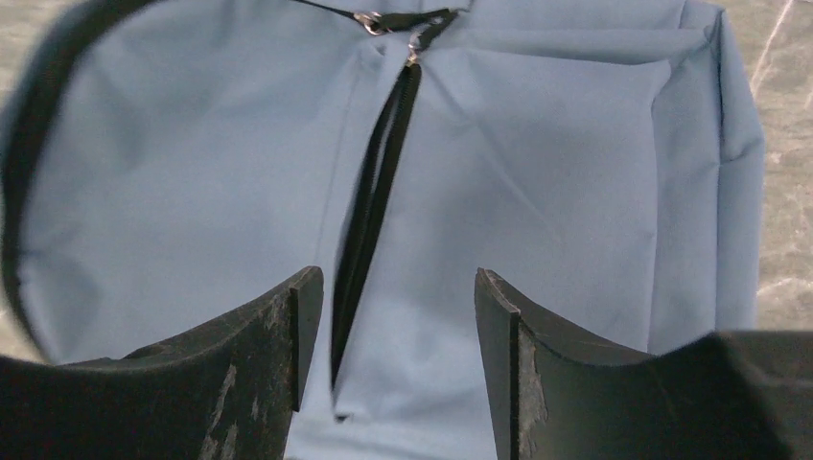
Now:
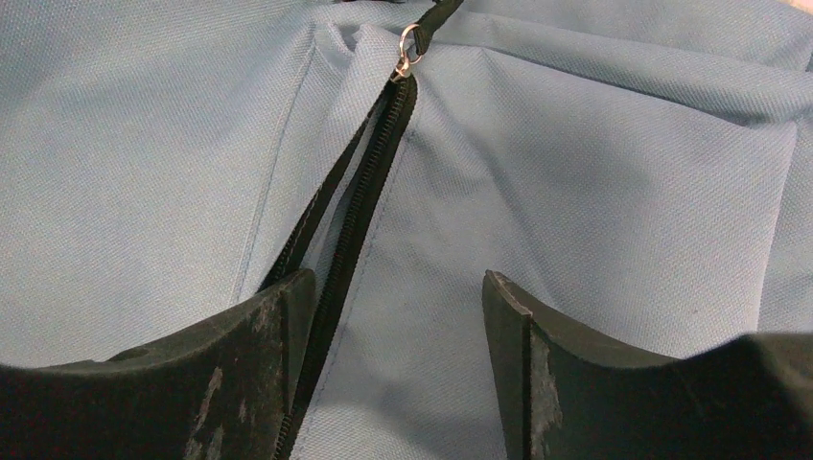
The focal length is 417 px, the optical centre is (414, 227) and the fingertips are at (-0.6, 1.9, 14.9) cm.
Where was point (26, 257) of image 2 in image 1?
[201, 201]
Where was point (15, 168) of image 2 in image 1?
[197, 152]
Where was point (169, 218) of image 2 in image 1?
[282, 170]
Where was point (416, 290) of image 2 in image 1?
[431, 200]
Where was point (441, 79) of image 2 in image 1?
[438, 68]
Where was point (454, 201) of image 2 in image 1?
[450, 139]
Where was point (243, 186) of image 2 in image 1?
[325, 146]
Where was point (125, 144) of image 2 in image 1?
[257, 133]
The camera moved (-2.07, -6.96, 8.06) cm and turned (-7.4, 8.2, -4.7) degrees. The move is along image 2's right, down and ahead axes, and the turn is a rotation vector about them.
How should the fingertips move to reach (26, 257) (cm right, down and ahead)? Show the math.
Match in image 1: (201, 201)
Lens distortion: small
With the camera's turn undone = (201, 201) rotated by (7.4, -8.2, 4.7) degrees = (119, 119)
Parallax in y = 119 − 257 = -138 px
Pixels from centre = 119 − 227 = -108 px
Depth = (focal length × move down − pixels from centre × move ahead) ÷ parallax = (417 × (-6.96) − (-108) × 8.06) ÷ (-138) = (-2902.32 − (-870.48)) ÷ (-138) = -2031.84 ÷ (-138) = 14.7 cm
Right of the camera ≈ -13.9 cm
Down from the camera ≈ 1.0 cm
Offset = (right, down, depth) − fingertips = (-13.9, 1.0, 14.7) − (-0.6, 1.9, 14.9) = (-13.3, -0.9, -0.2) cm
Between the fingers? no
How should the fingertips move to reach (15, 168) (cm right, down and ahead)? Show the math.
Match in image 1: (197, 152)
Lens distortion: small
With the camera's turn undone = (197, 152) rotated by (7.4, -8.2, 4.7) degrees = (115, 62)
Parallax in y = 62 − 168 = -106 px
Pixels from centre = 62 − 227 = -165 px
Depth = (focal length × move down − pixels from centre × move ahead) ÷ parallax = (417 × (-6.96) − (-165) × 8.06) ÷ (-106) = (-2902.32 − (-1329.9)) ÷ (-106) = -1572.42 ÷ (-106) = 14.8 cm
Right of the camera = (x − centre x) × depth ÷ focal length = (15 − 414) × 14.8 ÷ 417 = -14.2 cm
Down from the camera = (y − centre y) × depth ÷ focal length = (168 − 227) × 14.8 ÷ 417 = -2.1 cm
Offset = (right, down, depth) − fingertips = (-14.2, -2.1, 14.8) − (-0.6, 1.9, 14.9) = (-13.6, -4.0, -0.1) cm
Between the fingers? no
